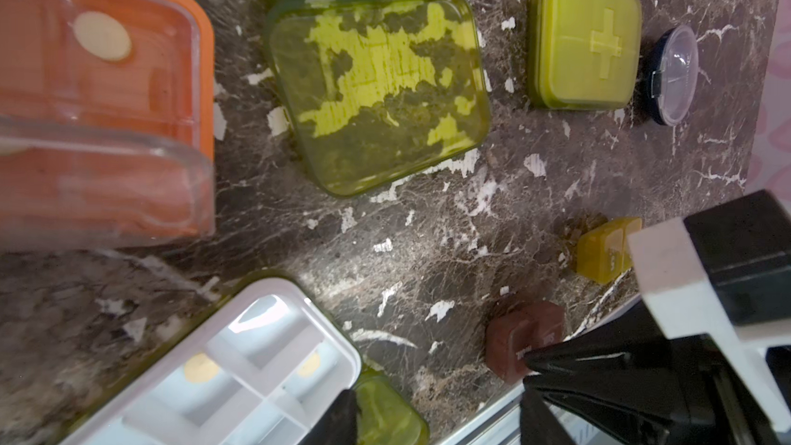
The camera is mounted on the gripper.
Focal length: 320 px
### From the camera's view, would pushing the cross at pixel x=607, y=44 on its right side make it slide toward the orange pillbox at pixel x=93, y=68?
yes

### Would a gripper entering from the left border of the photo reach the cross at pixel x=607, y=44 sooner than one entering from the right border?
no

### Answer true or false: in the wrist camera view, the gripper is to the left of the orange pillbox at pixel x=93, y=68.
false

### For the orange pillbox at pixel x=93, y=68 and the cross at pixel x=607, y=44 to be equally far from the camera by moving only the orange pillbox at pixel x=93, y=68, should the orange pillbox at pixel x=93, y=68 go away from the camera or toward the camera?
away from the camera

